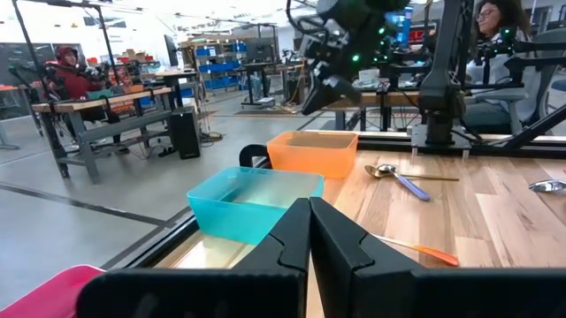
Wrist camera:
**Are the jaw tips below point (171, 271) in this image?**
No

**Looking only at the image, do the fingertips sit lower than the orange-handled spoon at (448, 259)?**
No

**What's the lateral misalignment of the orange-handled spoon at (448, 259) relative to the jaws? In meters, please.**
Right 0.183 meters

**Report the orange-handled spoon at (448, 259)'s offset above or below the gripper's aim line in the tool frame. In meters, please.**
Down 0.168 meters

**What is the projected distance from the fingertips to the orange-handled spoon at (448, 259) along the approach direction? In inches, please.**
7.1 inches

